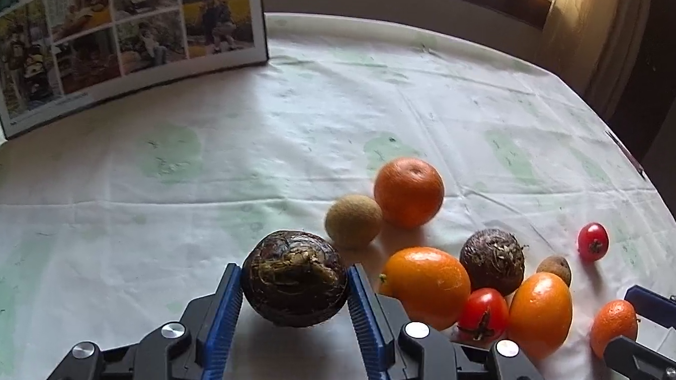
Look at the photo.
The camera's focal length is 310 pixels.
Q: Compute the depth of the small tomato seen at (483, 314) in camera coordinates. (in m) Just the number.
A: 0.106
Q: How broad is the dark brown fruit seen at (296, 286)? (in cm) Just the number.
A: 3.9
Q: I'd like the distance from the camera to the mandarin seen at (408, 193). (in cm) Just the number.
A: 14.7
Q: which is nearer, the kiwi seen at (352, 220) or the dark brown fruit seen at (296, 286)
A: dark brown fruit
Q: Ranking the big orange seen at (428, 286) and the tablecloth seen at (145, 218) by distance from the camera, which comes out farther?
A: tablecloth
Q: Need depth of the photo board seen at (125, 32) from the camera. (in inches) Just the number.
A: 8.8
